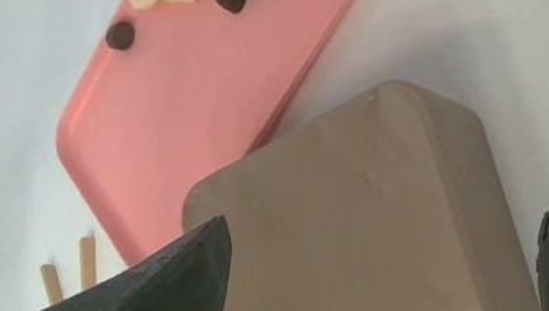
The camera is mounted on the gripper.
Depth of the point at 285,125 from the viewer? approximately 44.4 cm
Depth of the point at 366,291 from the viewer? approximately 30.4 cm
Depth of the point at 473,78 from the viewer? approximately 34.9 cm
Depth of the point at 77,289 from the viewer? approximately 58.4 cm
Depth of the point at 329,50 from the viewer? approximately 42.6 cm
